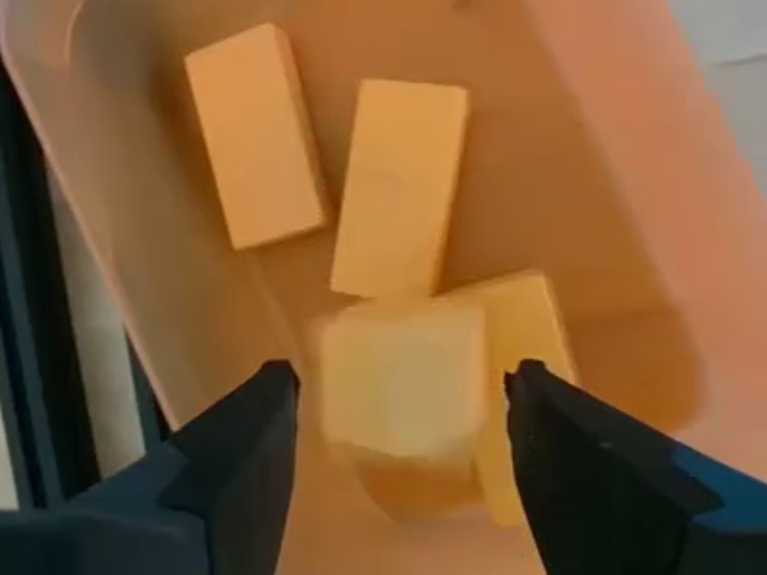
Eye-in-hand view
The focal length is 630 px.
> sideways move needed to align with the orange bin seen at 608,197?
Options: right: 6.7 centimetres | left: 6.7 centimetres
right: 6.7 centimetres
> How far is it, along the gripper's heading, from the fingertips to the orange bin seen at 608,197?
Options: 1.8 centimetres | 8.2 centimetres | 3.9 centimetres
8.2 centimetres
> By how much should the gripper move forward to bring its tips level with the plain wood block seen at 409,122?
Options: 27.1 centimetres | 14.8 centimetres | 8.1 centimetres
8.1 centimetres
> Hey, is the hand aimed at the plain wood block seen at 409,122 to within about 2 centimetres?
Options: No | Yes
No
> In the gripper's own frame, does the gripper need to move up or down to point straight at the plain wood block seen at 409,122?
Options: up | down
up
